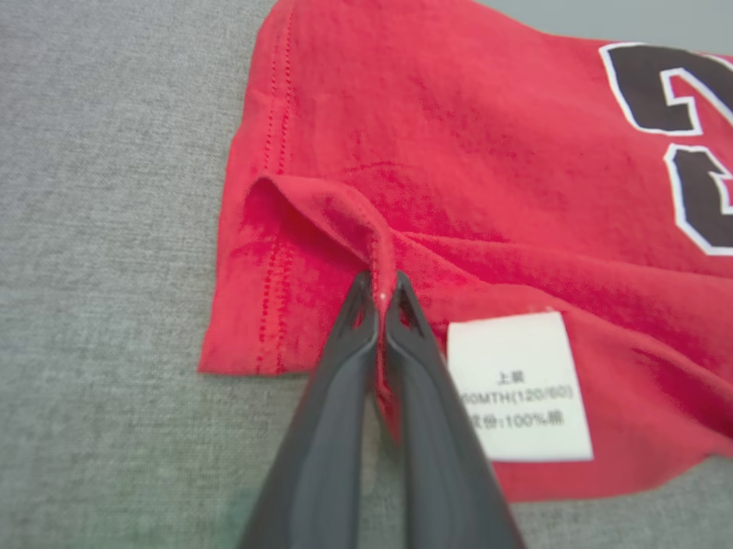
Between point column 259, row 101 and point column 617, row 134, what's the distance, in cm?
12.1
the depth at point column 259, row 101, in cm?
12.3
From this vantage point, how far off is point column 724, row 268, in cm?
10.9
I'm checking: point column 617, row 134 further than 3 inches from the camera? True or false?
true
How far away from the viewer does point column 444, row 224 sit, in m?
0.111
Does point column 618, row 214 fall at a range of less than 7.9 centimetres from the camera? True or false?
false
